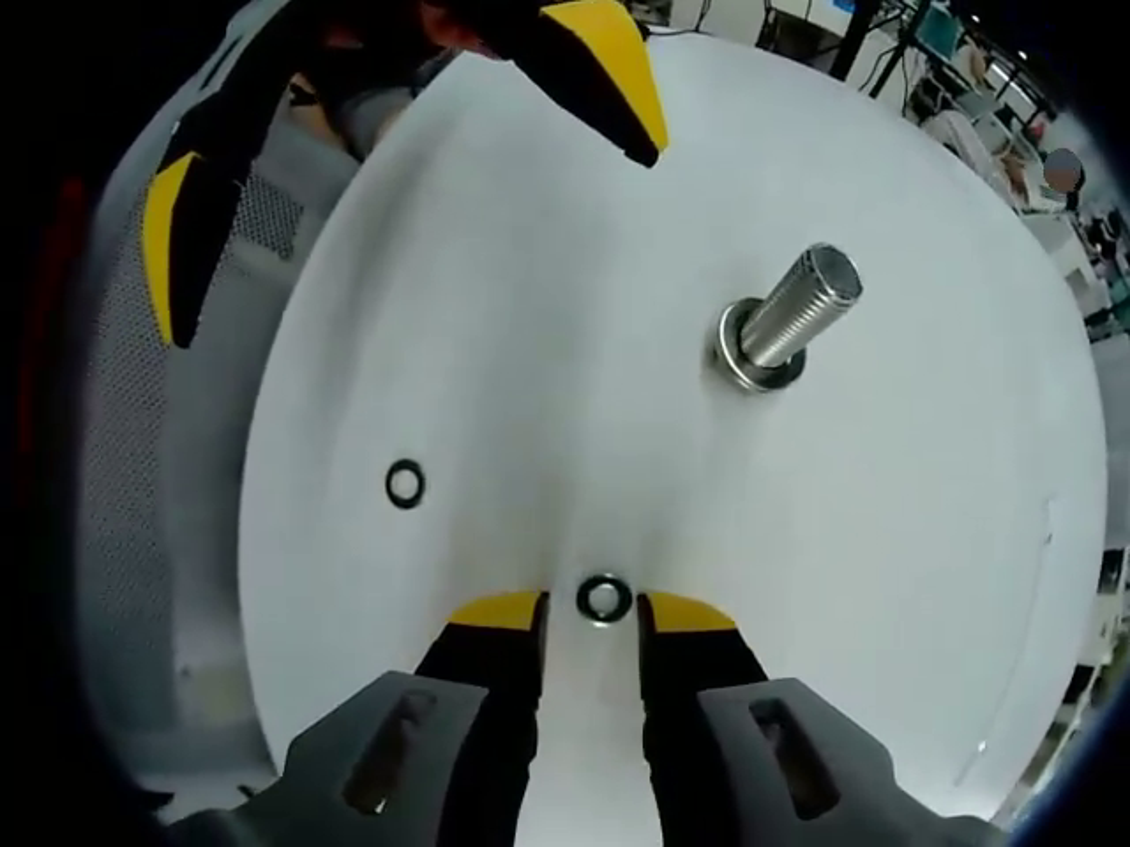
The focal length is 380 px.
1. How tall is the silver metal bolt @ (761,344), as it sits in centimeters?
6.7
